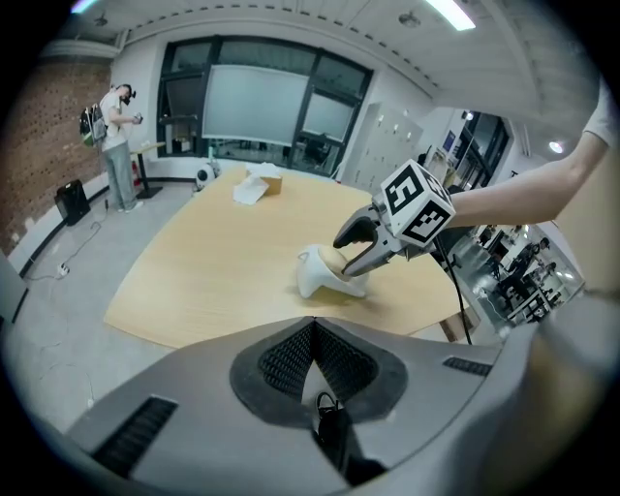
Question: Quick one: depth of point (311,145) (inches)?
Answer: Somewhere near 90.8 in.

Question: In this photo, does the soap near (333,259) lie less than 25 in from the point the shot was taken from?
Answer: yes

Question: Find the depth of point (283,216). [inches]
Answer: Roughly 18.1 in.

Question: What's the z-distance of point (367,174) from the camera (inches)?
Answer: Maybe 80.2 in.

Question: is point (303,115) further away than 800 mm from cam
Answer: yes

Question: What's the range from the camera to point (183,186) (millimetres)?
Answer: About 1881 mm.

